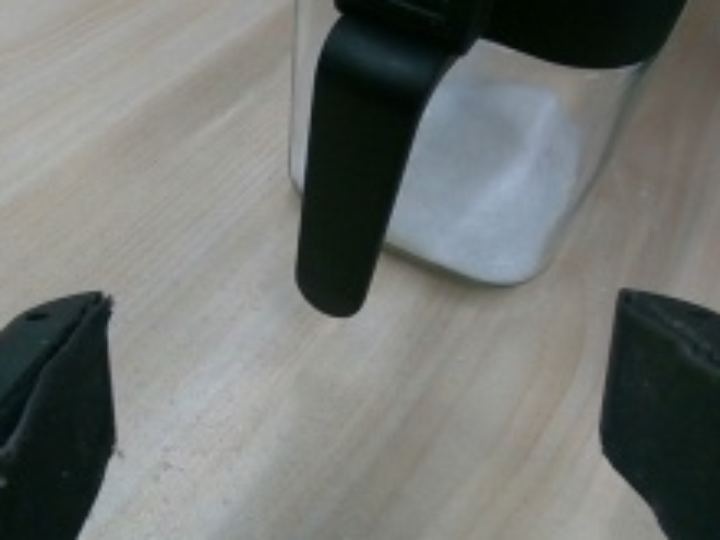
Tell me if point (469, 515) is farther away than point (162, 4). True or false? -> False.
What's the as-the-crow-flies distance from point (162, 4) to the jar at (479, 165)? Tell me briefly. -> Roughly 0.150 m in a straight line.
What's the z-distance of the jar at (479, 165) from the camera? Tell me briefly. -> The depth is 0.149 m.
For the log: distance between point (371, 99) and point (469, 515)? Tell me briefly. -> Somewhere around 0.085 m.
